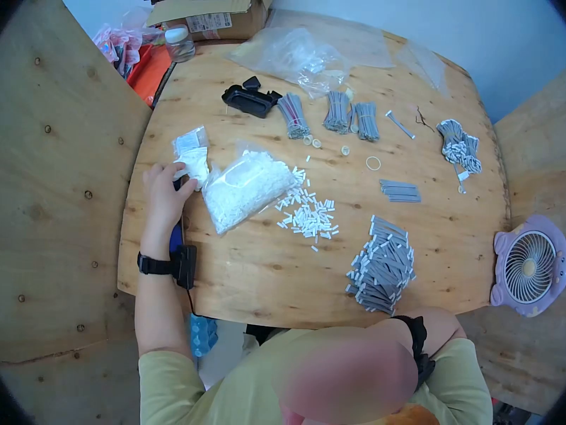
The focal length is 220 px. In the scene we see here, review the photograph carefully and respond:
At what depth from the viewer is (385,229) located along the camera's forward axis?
1.255 ft

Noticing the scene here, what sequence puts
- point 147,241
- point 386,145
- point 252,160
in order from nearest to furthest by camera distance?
point 147,241
point 252,160
point 386,145

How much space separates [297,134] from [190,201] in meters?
0.24

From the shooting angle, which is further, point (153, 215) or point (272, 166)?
point (272, 166)

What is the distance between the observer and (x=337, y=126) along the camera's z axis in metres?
0.39

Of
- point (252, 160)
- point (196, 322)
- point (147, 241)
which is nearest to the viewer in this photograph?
point (147, 241)

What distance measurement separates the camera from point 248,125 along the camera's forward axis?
0.42m

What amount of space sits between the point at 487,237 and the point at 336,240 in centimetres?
47.8

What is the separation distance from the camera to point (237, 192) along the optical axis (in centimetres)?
35.0

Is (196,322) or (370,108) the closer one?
(370,108)

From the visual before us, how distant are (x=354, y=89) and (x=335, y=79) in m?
0.06

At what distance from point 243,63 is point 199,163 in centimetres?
29.0

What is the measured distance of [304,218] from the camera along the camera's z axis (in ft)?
1.27

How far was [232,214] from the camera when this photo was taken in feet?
1.16

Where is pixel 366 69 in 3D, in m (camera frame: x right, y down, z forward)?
(0.231, -0.396, 0.474)

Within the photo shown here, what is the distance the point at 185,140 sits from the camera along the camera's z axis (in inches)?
15.66

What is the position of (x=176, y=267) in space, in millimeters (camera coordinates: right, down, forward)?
(-165, 85, 301)

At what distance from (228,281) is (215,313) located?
6.8 centimetres

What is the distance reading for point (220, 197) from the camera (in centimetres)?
35.2

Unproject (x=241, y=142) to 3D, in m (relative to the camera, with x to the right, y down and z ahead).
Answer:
(-0.083, -0.139, 0.411)

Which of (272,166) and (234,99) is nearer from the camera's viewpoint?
(272,166)

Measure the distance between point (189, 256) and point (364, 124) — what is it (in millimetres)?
409

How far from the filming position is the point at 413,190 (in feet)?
1.32
